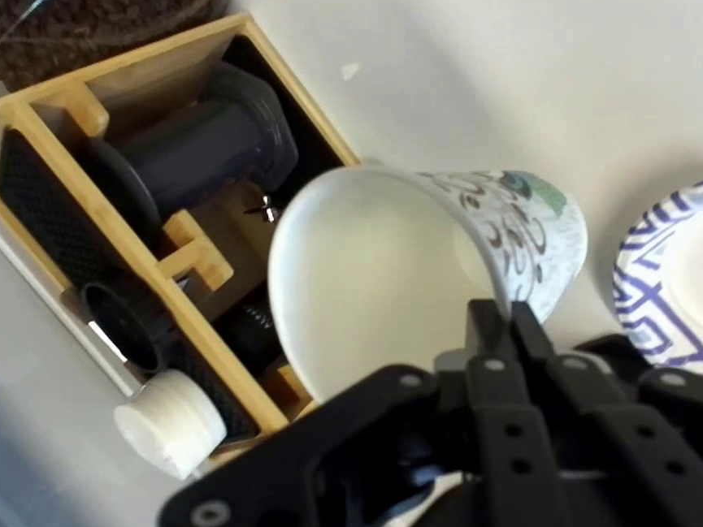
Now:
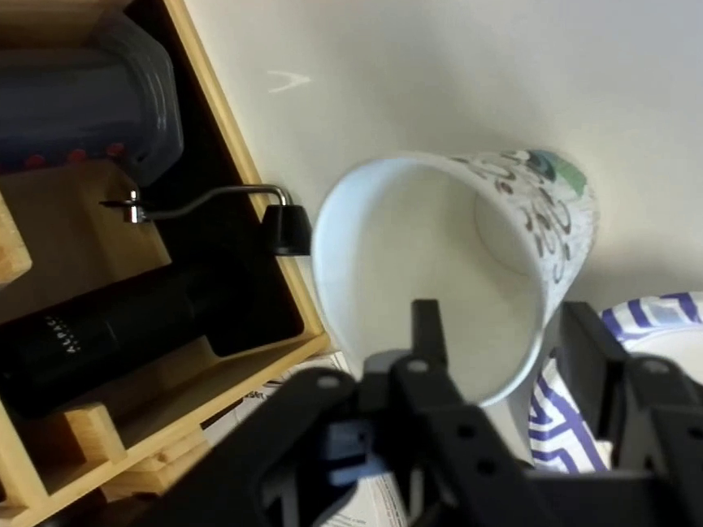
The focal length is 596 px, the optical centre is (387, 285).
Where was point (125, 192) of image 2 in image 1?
[258, 199]
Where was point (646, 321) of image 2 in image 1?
[686, 207]
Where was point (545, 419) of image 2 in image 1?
[627, 297]
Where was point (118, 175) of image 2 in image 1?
[249, 188]
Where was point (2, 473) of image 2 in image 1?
[256, 414]
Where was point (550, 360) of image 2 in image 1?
[621, 252]
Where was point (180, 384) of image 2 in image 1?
hidden
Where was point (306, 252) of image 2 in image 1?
hidden
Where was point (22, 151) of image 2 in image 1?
[194, 192]
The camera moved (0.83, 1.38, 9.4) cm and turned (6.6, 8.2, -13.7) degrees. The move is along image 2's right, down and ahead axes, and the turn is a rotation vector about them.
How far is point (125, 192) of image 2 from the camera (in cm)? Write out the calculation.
Same point in image 1: (258, 199)
Lens distortion: small
Without the rotation = (258, 199) rotated by (-6.6, -8.2, 13.7) degrees = (185, 227)
Parallax in x = 185 - 125 = 60 px
Pixels from centre = 185 - 387 = -202 px
Depth = (focal length * move right - pixels from centre * move ahead) / parallax = (596 * 0.83 - (-202) * 9.4) / 60 = (494.68 - (-1898.8)) / 60 = 2393.48 / 60 = 39.9 cm
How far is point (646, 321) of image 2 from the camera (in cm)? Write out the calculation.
Same point in image 1: (686, 207)
Lens distortion: small
Without the rotation = (686, 207) rotated by (-6.6, -8.2, 13.7) degrees = (587, 337)
Parallax in x = 587 - 646 = -59 px
Pixels from centre = 587 - 387 = 200 px
Depth = (focal length * move right - pixels from centre * move ahead) / parallax = (596 * 0.83 - 200 * 9.4) / (-59) = (494.68 - 1880) / (-59) = -1385.32 / (-59) = 23.5 cm
